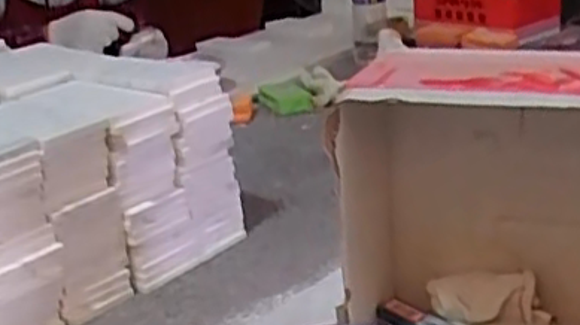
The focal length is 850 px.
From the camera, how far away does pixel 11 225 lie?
770 mm

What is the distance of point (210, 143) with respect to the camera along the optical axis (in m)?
0.935

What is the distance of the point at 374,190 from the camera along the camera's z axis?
672 millimetres

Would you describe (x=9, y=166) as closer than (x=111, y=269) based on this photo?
Yes

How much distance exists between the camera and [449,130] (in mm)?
683

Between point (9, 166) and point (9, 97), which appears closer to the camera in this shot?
point (9, 166)

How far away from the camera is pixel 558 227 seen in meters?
0.696

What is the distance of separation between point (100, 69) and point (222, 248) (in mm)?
245

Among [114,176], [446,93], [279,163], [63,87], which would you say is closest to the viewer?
[446,93]

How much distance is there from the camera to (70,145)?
31.23 inches

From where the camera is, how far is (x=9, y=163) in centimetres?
74.5

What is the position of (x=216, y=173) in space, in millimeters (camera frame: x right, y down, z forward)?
(-81, 12, 945)

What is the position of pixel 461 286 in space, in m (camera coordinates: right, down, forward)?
(0.144, 0.104, 0.716)

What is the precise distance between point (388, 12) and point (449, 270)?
3.713 ft

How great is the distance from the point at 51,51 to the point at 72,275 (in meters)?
0.351

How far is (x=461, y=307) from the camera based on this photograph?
2.333 feet

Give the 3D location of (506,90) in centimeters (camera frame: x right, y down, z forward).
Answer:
(14.6, -4.9, 56.9)

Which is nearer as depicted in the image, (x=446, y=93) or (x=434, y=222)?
(x=446, y=93)

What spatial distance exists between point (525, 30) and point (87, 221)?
1.216 meters

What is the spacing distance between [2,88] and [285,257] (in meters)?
0.365

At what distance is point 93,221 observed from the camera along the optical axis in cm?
82.5

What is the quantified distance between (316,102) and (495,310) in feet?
2.523

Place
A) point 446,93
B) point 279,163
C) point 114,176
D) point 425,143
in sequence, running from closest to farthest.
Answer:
point 446,93 < point 425,143 < point 114,176 < point 279,163
